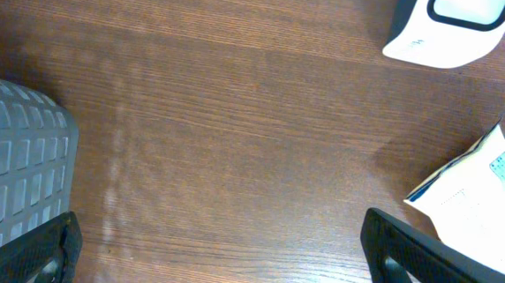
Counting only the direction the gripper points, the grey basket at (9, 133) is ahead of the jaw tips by 113 mm.
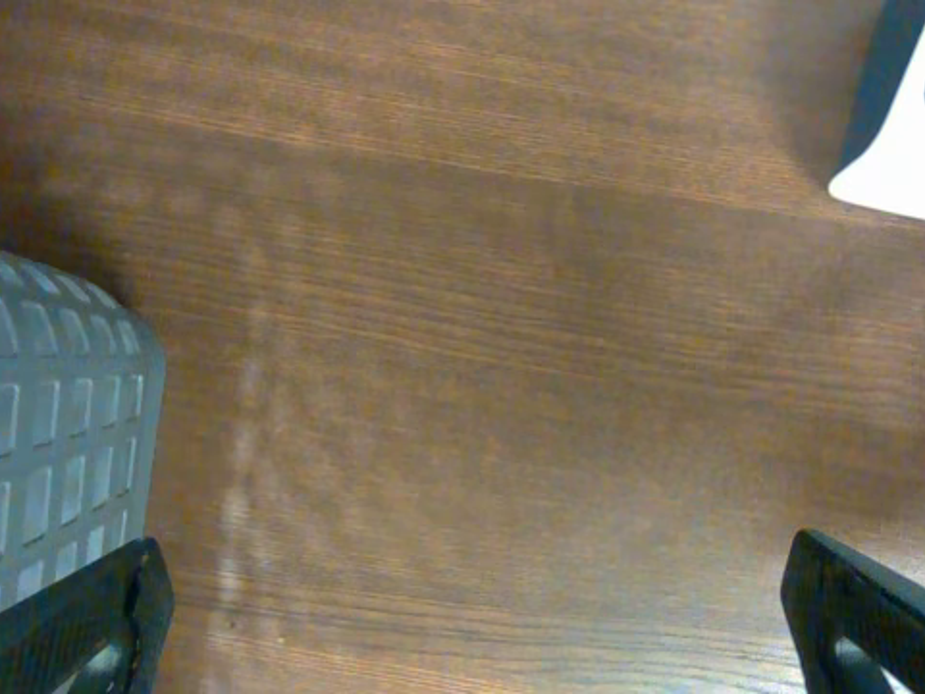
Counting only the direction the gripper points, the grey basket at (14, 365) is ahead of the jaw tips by 113 mm.
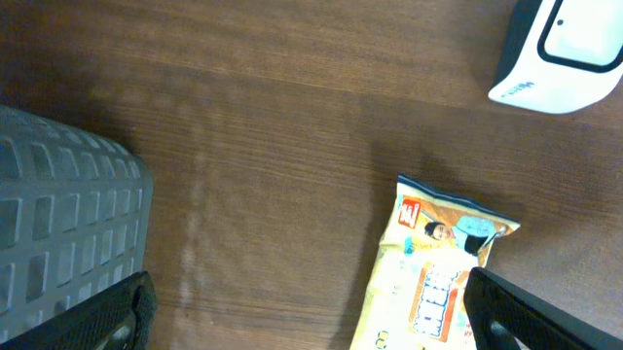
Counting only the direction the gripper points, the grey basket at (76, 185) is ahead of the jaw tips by 112 mm.
